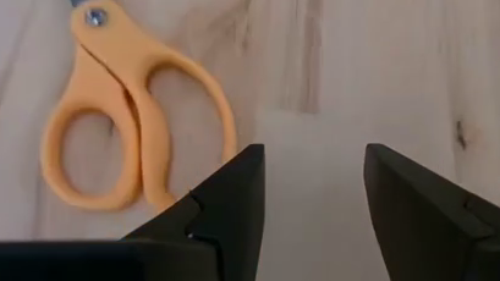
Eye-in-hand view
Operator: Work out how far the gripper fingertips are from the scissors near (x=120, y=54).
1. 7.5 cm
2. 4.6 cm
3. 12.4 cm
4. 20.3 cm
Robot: 1. 7.5 cm
